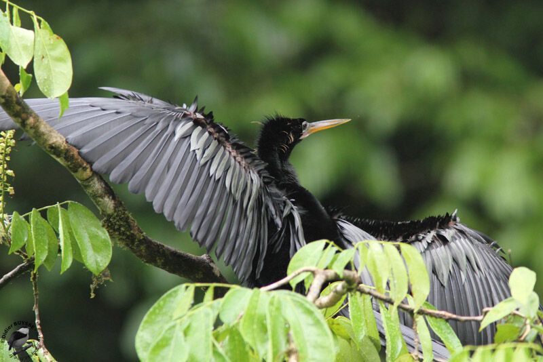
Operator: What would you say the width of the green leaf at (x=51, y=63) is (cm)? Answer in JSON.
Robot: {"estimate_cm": 6}
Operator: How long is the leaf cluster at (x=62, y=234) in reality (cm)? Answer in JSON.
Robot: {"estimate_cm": 18}
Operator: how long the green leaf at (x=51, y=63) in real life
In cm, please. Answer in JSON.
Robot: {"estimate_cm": 11}
